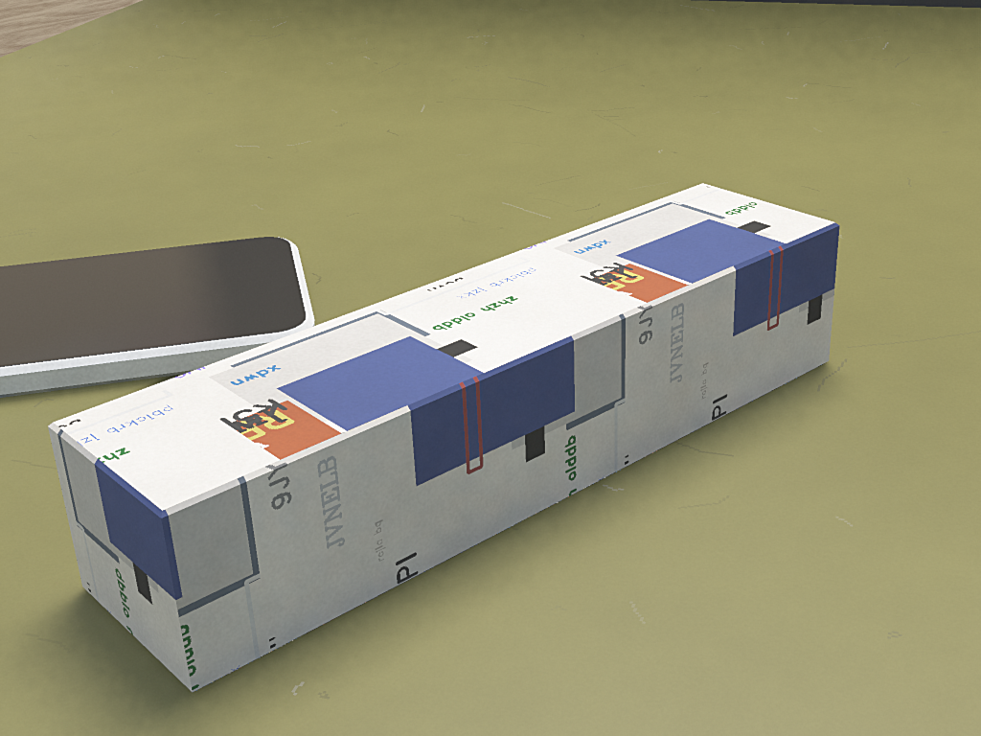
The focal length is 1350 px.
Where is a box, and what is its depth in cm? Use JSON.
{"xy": [431, 421], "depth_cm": 25.0}
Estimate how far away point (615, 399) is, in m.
0.284
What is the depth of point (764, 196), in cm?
44.3
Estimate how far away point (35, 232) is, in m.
0.441
